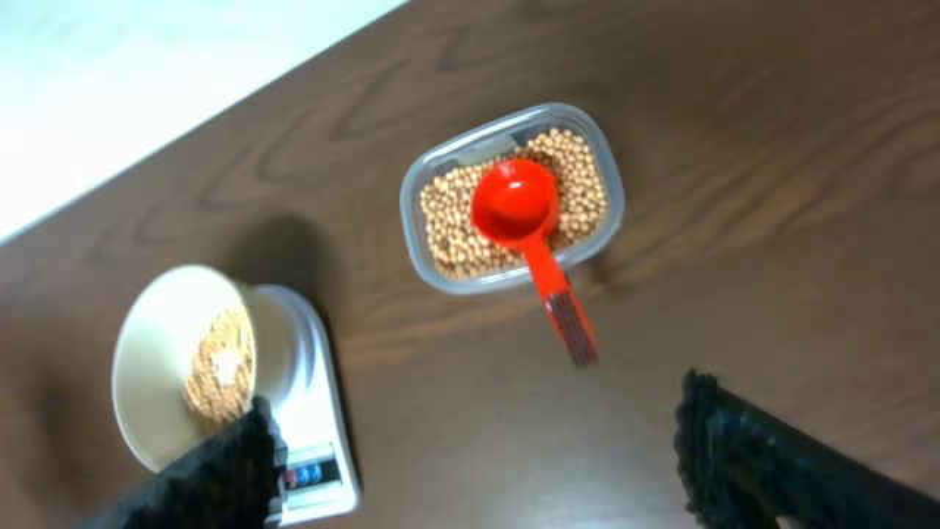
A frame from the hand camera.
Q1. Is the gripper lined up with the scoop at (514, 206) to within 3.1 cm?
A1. No

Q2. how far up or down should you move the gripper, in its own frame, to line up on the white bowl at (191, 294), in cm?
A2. 13.8 cm down

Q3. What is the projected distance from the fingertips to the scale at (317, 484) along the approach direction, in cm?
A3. About 23.3 cm

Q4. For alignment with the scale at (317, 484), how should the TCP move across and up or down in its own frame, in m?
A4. 0.134 m to the left, 0.289 m down

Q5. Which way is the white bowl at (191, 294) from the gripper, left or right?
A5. Left

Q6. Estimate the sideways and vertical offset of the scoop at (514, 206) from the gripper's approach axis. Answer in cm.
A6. 3.5 cm to the right, 3.8 cm down

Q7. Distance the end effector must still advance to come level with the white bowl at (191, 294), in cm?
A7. About 31.2 cm

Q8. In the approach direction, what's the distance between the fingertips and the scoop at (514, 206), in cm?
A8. About 26.8 cm

